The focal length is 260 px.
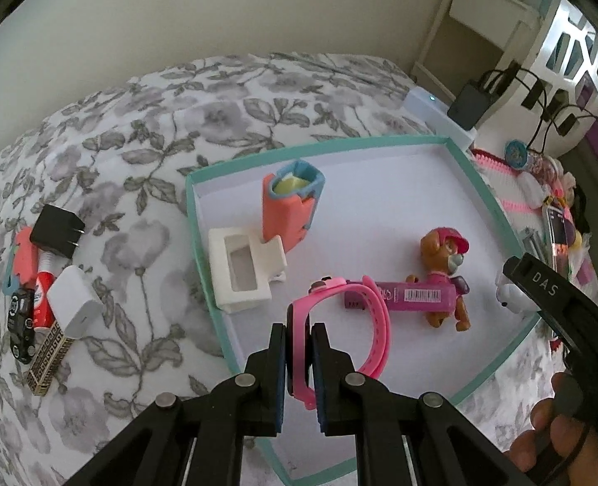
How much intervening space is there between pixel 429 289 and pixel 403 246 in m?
0.057

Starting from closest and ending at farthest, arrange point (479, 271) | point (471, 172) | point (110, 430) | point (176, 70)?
point (110, 430) < point (479, 271) < point (471, 172) < point (176, 70)

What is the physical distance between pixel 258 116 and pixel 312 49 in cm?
26.8

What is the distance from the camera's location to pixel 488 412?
0.143 meters

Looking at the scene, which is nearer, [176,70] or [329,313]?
[329,313]

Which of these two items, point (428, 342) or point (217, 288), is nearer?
point (217, 288)

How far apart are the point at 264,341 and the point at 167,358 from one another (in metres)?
0.069

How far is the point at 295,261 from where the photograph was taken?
0.182 metres

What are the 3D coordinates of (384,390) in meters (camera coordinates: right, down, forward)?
(0.028, 0.047, 0.069)

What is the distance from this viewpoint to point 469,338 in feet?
0.563

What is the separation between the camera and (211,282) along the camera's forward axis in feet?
0.481

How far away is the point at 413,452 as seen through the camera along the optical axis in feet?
0.176

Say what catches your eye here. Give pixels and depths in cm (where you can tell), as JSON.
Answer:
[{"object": "black plug", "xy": [57, 231]}, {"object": "shallow teal-rimmed box", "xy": [190, 213], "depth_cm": 16.1}, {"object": "pink wristwatch", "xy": [363, 325], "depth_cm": 16.7}, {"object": "orange-and-blue foam cup", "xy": [290, 209], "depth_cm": 13.1}, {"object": "patterned bar", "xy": [49, 363]}, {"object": "toy car", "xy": [22, 327]}]

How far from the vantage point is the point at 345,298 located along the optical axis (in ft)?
0.550

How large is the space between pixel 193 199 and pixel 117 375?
0.461 ft

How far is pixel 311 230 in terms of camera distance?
0.195m

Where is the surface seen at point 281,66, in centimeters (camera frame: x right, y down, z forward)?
(-2.5, -26.4, 31.6)

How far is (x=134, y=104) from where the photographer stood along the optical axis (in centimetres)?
25.4
